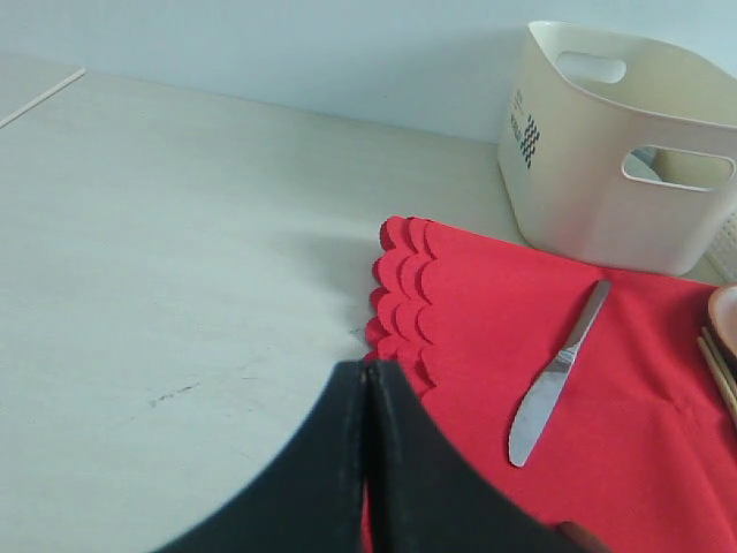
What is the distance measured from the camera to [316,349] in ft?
1.21

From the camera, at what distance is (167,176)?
1.684ft

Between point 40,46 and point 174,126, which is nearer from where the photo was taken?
point 174,126

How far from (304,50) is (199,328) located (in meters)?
0.38

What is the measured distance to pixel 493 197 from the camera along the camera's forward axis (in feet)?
1.86

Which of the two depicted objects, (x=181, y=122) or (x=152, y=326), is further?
(x=181, y=122)

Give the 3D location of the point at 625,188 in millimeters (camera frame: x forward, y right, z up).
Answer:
(429, 195, 47)

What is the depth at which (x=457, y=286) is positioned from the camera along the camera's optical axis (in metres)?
0.42

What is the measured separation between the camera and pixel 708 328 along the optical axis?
42.5 centimetres

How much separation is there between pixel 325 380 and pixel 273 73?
42.3cm

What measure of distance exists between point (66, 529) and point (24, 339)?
0.429 feet

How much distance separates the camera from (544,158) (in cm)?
47.1

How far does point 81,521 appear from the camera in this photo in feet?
0.87

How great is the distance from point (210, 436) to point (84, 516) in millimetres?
67

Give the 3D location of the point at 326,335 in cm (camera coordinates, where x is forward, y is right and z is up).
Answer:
(38.1, -2.7, -5.7)

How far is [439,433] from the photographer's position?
0.09m

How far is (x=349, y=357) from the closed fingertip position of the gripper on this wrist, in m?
0.25

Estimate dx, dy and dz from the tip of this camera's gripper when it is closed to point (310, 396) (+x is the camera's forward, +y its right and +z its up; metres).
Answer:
(0.218, -0.035, -0.055)

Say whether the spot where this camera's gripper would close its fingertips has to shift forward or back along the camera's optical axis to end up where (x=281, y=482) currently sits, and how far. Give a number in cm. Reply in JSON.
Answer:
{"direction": "back", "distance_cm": 4.7}

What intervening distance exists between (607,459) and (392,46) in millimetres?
464

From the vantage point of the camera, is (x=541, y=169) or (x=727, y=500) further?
(x=541, y=169)

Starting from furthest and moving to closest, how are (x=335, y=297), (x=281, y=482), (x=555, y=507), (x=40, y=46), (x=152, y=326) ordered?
(x=40, y=46), (x=335, y=297), (x=152, y=326), (x=555, y=507), (x=281, y=482)

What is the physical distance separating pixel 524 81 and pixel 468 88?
10.6 cm

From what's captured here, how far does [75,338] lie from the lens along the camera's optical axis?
35.0cm

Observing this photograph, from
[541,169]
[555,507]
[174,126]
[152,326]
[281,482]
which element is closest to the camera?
[281,482]

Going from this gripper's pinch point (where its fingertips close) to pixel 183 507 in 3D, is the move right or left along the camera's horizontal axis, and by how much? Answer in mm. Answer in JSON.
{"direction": "left", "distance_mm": 90}

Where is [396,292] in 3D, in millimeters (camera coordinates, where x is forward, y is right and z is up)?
(409, 22, -30)
